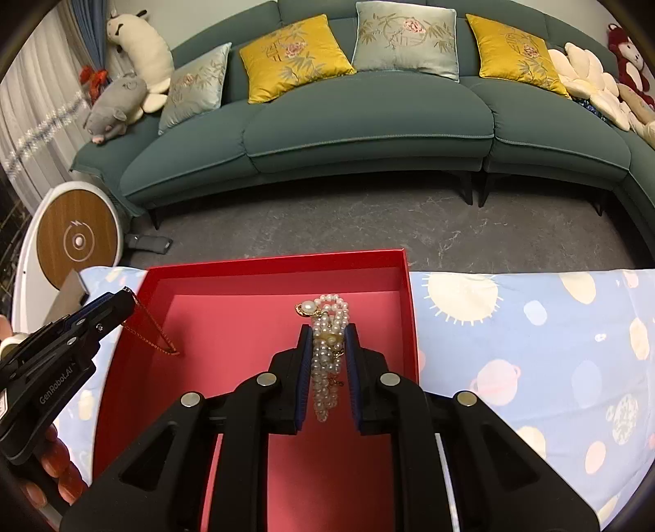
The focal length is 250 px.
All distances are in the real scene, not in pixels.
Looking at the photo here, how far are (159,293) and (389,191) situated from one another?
0.833 meters

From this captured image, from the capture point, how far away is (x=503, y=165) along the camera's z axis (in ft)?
1.846

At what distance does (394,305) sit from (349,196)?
0.778 meters

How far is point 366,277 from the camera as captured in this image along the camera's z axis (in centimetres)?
18.5

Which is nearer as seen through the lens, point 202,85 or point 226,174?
point 226,174

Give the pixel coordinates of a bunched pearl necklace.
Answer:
(325, 356)

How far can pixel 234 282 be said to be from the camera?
0.208m

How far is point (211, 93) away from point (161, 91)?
454 millimetres

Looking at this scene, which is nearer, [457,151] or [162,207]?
[457,151]

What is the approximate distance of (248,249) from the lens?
85.0cm

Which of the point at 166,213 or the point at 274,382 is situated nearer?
the point at 274,382

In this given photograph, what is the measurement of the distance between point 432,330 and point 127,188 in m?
1.191

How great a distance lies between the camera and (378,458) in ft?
0.401

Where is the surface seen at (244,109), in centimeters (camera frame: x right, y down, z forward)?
(-29.8, -55.7, 74.3)

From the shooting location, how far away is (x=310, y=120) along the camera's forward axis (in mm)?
586

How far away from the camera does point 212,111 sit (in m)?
0.833

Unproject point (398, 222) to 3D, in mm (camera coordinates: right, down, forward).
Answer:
(226, -138, 781)

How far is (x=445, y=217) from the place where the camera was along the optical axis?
0.752 meters

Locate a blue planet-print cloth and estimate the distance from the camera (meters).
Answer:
(532, 327), 0.146 meters
